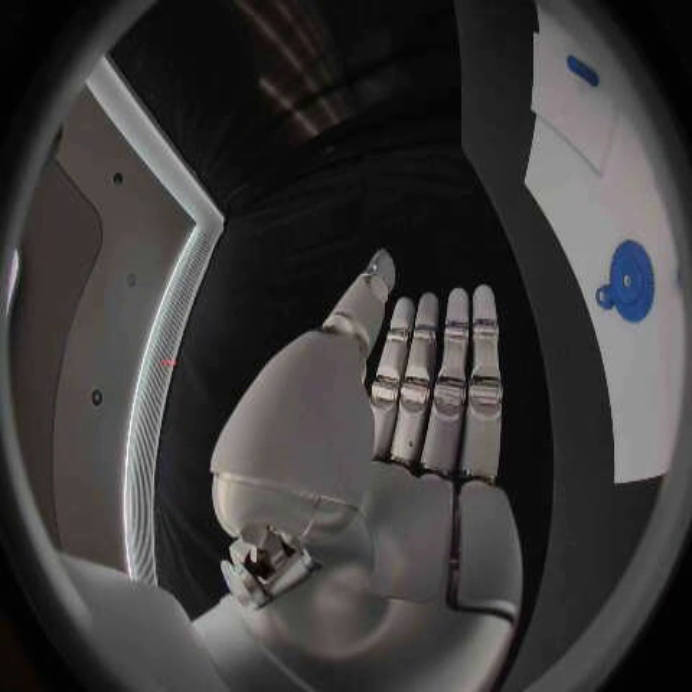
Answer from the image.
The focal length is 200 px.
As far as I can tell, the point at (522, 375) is four hundred fifty-eight millimetres from the camera.
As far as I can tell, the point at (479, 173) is three hundred nineteen millimetres from the camera.
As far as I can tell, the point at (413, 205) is seven hundred five millimetres from the camera.
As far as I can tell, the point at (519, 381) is four hundred fifty-nine millimetres from the camera.
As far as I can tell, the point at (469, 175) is six hundred forty-seven millimetres from the camera.
